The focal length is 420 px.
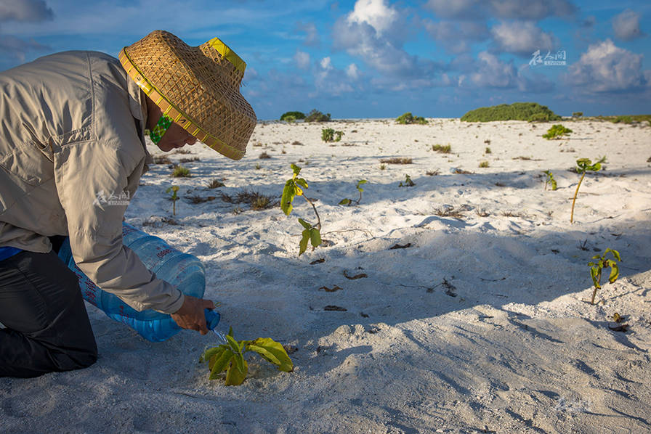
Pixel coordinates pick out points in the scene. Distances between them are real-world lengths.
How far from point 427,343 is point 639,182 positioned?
233 inches

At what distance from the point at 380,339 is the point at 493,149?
387 inches

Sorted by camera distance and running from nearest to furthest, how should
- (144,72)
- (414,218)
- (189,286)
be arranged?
1. (144,72)
2. (189,286)
3. (414,218)

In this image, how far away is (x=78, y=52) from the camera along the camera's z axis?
1.69m

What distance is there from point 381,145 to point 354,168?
4818 millimetres

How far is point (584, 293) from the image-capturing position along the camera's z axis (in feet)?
9.30

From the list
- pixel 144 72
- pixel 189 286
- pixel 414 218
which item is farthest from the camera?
pixel 414 218

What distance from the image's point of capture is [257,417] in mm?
1589

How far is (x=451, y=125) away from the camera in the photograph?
2252 centimetres

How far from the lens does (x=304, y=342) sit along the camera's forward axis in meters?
2.20

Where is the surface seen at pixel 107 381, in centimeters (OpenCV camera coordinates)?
(-91, 69, 176)

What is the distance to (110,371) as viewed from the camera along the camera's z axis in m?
1.85

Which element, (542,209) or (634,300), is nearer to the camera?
(634,300)

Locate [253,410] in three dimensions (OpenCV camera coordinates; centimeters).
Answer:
(-28, 75, 164)

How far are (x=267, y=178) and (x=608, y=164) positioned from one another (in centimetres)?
653

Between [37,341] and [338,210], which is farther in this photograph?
[338,210]

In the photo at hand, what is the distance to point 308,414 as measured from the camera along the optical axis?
1.60 metres

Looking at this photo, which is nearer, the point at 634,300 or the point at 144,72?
the point at 144,72

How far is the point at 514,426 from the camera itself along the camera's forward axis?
1559mm

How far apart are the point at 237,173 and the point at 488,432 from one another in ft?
19.6

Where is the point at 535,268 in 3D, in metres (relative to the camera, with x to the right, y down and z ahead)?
(1.59, 0.39, 3.20)

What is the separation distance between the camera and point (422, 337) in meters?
2.21

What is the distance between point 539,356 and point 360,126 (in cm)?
2075
